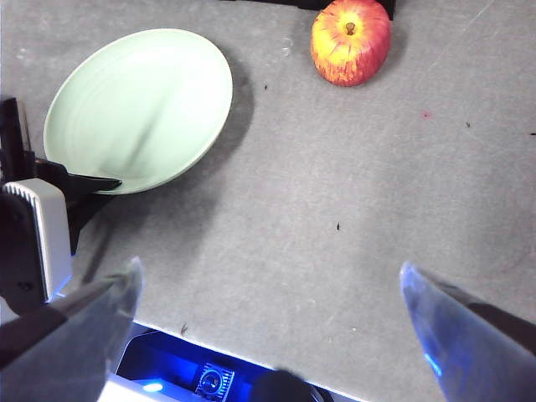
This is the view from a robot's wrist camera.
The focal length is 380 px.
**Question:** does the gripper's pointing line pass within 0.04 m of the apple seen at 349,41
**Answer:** Nope

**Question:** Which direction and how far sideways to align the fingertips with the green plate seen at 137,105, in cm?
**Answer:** Left: 14.8 cm

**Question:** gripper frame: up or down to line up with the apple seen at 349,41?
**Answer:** Up

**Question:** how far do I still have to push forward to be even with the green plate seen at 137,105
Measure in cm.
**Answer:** 30.8 cm

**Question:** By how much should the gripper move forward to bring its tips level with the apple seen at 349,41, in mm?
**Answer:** 228 mm

